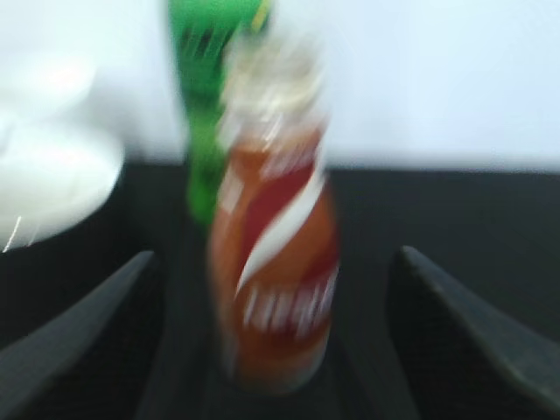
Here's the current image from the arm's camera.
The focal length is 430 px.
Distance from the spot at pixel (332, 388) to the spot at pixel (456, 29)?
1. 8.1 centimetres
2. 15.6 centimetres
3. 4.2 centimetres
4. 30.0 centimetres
4.
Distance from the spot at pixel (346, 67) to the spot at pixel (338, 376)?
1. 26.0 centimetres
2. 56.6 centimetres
1.
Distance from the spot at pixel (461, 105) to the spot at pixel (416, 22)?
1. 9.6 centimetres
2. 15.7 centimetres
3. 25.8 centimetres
1.
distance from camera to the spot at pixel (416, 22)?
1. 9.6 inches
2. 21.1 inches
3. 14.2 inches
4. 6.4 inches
3.
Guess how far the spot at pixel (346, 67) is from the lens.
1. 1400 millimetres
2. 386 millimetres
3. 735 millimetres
2.
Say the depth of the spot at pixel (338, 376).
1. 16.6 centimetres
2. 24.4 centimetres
2.
